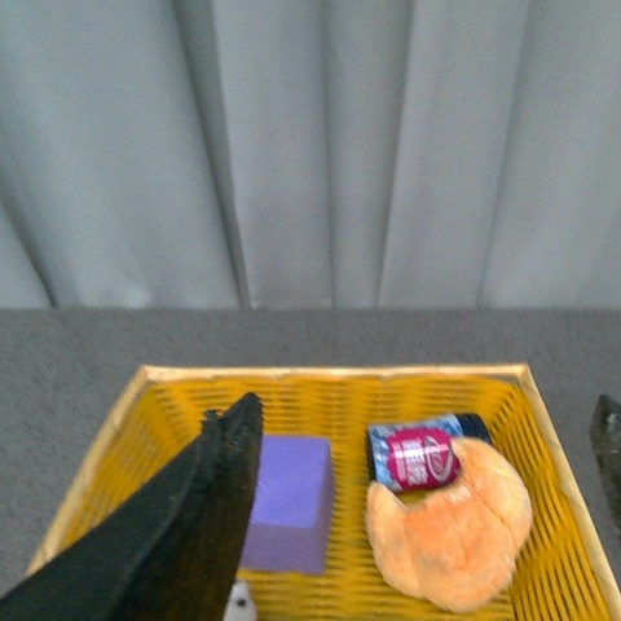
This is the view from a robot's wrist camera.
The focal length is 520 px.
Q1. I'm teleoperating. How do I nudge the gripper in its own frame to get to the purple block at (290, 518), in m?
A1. 0.053 m left, 0.160 m down, 0.104 m forward.

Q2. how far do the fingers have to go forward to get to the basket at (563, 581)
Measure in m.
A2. 0.088 m.

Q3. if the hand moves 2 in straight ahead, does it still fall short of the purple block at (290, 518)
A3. Yes.

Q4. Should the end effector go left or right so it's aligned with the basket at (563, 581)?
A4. Right.

